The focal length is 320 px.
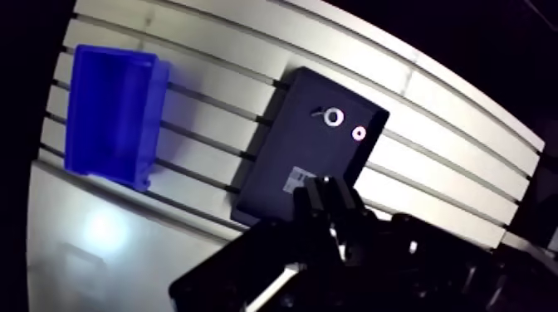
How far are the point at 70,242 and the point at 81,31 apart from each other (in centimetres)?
32.0

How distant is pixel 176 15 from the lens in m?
0.361

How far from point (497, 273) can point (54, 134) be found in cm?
50.5

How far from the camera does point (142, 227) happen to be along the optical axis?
16.49 inches

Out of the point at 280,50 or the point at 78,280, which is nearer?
the point at 280,50

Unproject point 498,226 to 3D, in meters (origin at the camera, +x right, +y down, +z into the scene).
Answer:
(0.423, 0.122, 0.460)

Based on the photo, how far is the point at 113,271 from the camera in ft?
1.432

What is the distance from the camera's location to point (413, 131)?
40.8 centimetres

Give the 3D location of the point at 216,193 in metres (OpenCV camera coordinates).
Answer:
(-0.068, 0.046, 0.421)

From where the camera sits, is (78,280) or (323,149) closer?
(323,149)

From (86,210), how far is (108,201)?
0.043m

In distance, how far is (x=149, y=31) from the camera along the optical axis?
365mm

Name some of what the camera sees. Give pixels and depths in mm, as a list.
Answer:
- blue bin (108, 112): 382 mm
- table (448, 124): 415 mm
- tray (291, 141): 401 mm

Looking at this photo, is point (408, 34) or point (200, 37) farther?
point (408, 34)

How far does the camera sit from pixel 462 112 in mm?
403

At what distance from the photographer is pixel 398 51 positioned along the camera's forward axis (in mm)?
381

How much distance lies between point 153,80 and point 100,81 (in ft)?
0.332

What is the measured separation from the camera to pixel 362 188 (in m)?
0.425
